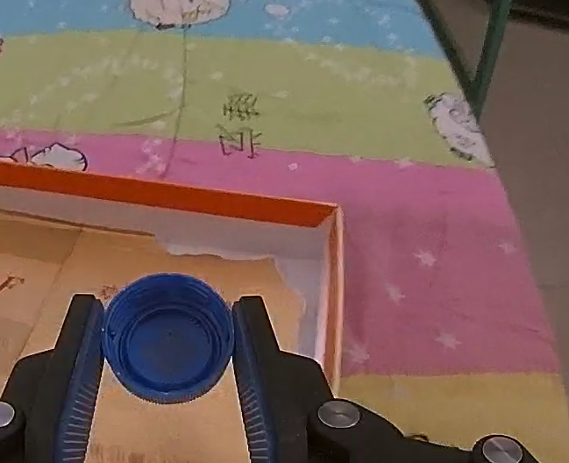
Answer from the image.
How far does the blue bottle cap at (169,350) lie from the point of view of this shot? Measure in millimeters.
Close to 123 millimeters.
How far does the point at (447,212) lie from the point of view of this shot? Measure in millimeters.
Close to 271 millimeters.
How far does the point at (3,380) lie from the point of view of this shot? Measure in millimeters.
Close to 177 millimeters.
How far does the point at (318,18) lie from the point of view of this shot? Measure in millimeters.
Close to 411 millimeters.
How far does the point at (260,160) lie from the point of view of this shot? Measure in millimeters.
Close to 284 millimeters.
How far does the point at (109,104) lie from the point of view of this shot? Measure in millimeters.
Close to 306 millimeters.
